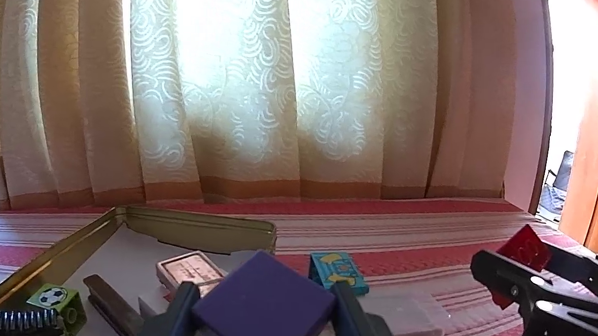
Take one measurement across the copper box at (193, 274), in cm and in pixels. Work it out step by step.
Actual size ≈ 4.5 cm
Edge pixels: (162, 284), (218, 267)
Size in pixels = √((218 − 162)² + (284 − 267)²) = 59 px
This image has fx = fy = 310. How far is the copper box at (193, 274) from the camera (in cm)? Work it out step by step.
Depth = focal length × actual size / size in pixels = 310 × 4.5 / 59 = 23.6 cm
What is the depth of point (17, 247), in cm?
32.9
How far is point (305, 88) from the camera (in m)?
0.463
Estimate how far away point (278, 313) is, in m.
0.101
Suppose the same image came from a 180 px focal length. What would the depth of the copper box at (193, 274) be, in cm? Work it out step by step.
Depth = focal length × actual size / size in pixels = 180 × 4.5 / 59 = 13.7 cm
